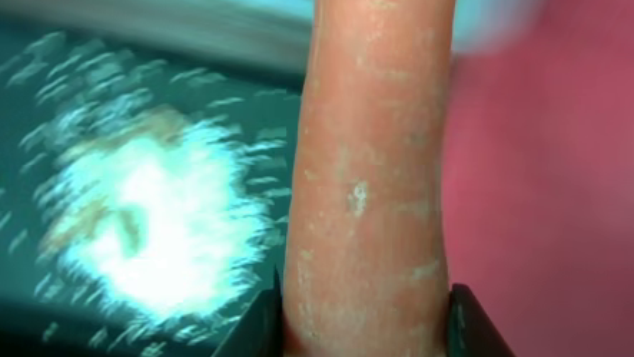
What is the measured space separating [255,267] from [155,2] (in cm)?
15.1

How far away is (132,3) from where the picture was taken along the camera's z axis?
0.249 m

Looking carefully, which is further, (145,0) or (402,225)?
(145,0)

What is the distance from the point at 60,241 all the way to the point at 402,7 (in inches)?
10.14

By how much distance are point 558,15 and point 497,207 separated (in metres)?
0.106

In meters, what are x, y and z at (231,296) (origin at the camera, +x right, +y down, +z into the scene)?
(-0.046, 0.065, 0.268)

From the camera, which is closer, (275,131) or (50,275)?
(275,131)

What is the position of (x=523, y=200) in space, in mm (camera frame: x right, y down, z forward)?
(112, 12, 241)

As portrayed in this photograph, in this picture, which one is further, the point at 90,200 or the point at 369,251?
the point at 90,200

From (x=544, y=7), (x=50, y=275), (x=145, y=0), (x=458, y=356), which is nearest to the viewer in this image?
(x=458, y=356)

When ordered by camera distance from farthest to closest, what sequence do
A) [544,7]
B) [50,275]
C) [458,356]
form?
[50,275] > [544,7] > [458,356]

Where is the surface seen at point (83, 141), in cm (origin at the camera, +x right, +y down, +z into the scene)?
(-12.5, -2.1, 26.4)

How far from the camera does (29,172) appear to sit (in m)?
0.272

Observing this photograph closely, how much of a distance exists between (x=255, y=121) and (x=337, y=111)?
0.174 meters

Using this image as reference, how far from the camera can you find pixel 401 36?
80 mm

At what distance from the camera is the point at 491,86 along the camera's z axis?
0.765 ft

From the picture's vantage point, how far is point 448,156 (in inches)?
9.52

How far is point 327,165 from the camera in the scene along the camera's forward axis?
0.082 metres

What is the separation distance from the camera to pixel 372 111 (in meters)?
0.079

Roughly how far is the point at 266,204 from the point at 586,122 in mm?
176

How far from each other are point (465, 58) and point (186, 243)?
0.586ft

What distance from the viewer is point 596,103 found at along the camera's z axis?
228 mm

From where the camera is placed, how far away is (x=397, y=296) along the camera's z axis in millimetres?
79
